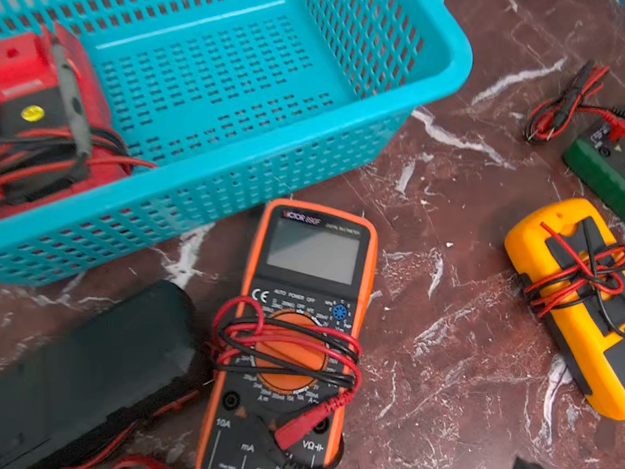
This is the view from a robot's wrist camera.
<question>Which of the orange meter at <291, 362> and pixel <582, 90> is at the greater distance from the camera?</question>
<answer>Pixel <582, 90></answer>
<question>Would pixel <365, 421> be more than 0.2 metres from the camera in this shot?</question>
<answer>Yes</answer>
